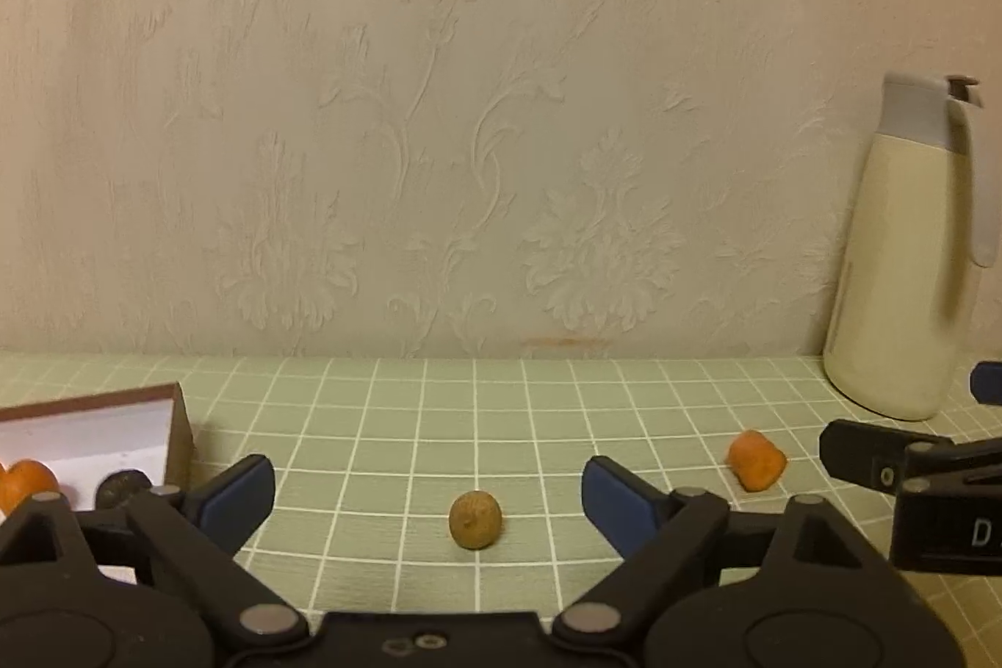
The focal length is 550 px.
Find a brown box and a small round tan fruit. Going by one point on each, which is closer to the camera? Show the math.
Brown box: pixel (124, 439), depth ≈ 31.6 cm
Small round tan fruit: pixel (475, 515), depth ≈ 25.3 cm
Depths: 25.3 < 31.6
Closer to the camera: small round tan fruit
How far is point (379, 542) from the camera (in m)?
0.264
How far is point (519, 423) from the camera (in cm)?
35.9
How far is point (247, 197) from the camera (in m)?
0.420
